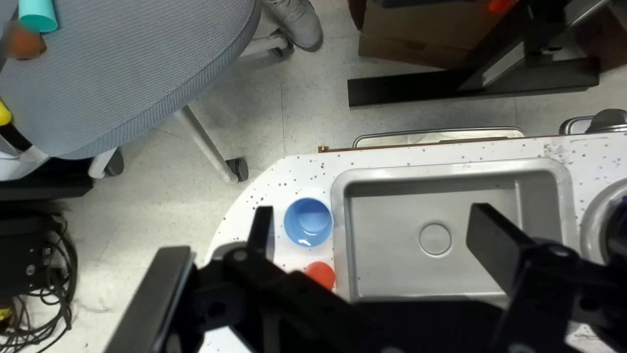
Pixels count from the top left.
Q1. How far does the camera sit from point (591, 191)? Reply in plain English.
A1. Approximately 373 millimetres.

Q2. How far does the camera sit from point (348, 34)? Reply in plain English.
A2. Approximately 973 millimetres.

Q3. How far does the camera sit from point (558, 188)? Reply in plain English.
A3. Approximately 376 millimetres.

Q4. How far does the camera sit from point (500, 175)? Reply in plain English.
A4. Approximately 394 millimetres.

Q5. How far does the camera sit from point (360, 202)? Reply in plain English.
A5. Approximately 467 millimetres.

